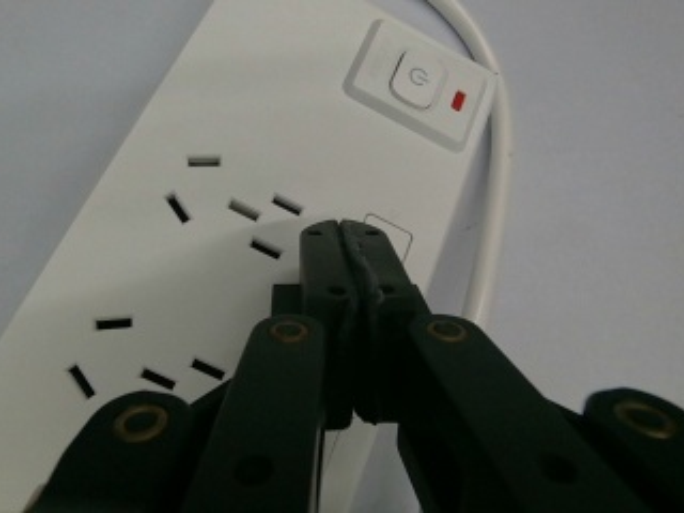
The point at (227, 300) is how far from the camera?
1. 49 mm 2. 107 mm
2
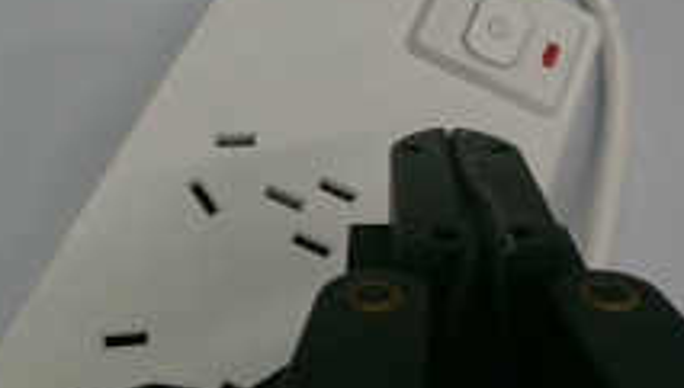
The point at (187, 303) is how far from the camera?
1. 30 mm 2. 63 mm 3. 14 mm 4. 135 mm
4
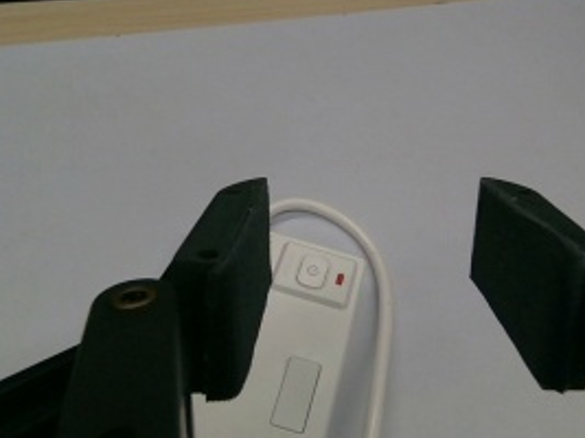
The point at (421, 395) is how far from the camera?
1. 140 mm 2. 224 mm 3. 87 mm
2
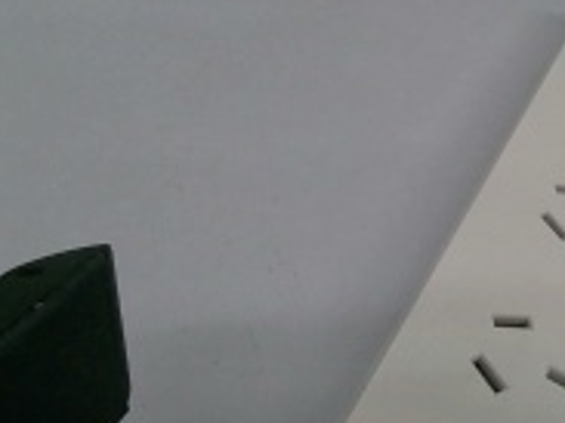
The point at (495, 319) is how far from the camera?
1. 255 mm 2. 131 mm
2
